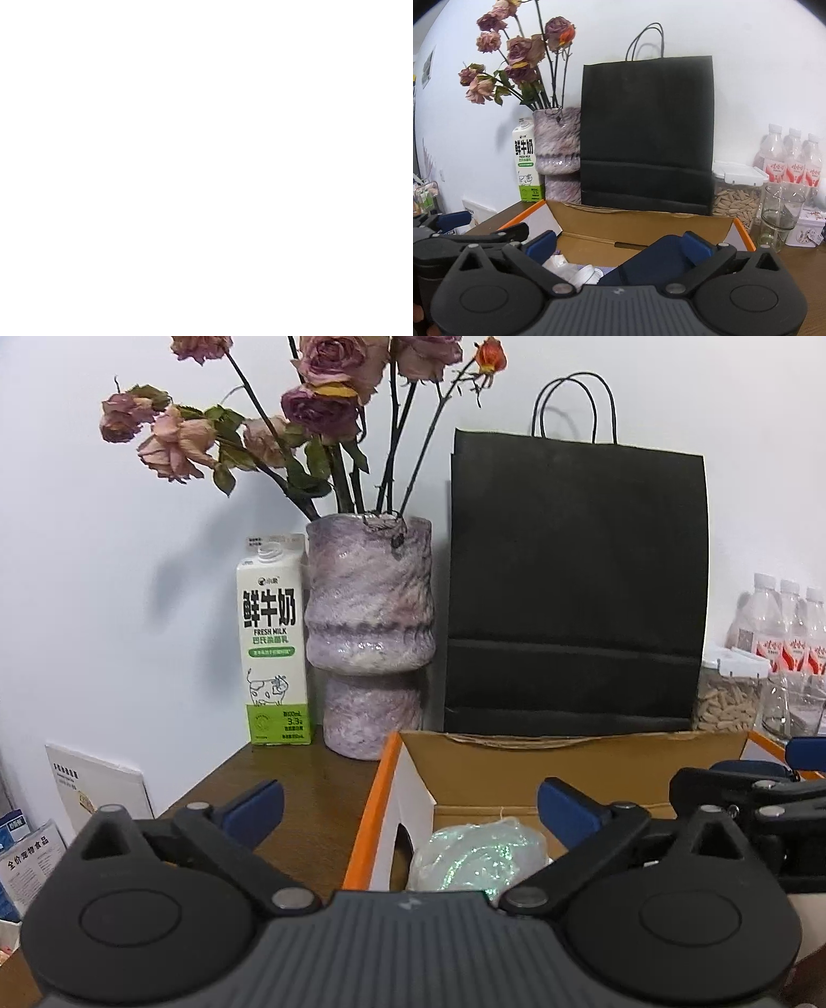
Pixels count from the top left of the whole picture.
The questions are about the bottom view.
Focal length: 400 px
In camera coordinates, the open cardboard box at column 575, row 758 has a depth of 29 cm.
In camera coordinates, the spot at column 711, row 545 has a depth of 39 cm.
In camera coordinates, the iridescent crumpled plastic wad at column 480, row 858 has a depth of 15 cm.
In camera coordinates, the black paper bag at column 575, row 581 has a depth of 34 cm.
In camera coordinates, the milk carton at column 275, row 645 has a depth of 41 cm.
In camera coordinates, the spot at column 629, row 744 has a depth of 29 cm.
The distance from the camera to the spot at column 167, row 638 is 55 cm.
